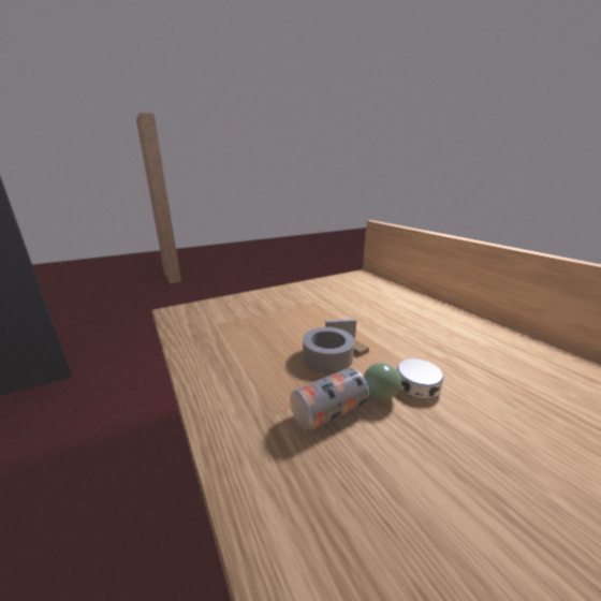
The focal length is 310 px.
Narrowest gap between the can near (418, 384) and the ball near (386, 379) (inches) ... 0.4 inches
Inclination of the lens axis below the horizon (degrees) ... 23°
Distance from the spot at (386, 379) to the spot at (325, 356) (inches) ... 5.3 inches
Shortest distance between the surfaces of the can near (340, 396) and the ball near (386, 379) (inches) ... 0.5 inches
